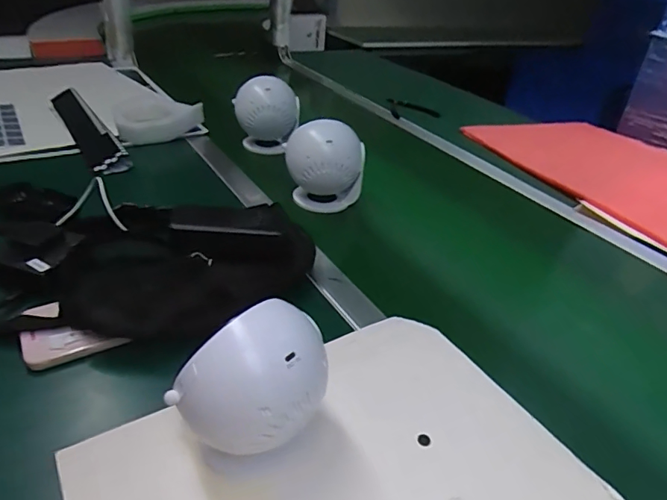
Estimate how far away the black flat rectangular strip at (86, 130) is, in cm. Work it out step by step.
Endpoints: (63, 90), (118, 173)
Real size ≈ 17.2 cm
Size in pixels = √((118 - 63)² + (173 - 90)²) = 100 px
Focal length ≈ 490 px
Distance from the camera = focal length · real size / size in pixels = 490 · 17.2 / 100 = 84.3 cm
